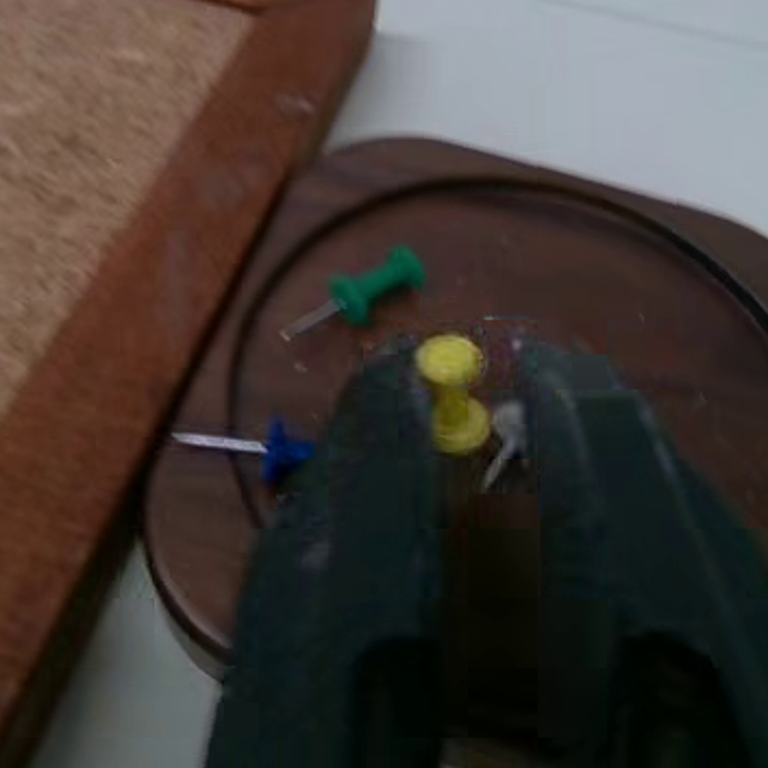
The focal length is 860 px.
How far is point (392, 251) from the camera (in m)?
0.132
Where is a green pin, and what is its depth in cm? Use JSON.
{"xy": [401, 273], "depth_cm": 12.8}
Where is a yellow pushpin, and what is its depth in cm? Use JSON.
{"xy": [449, 360], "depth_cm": 9.1}
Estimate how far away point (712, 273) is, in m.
0.139
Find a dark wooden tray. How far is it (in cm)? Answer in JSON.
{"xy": [705, 316], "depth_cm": 13.4}
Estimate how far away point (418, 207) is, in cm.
14.0
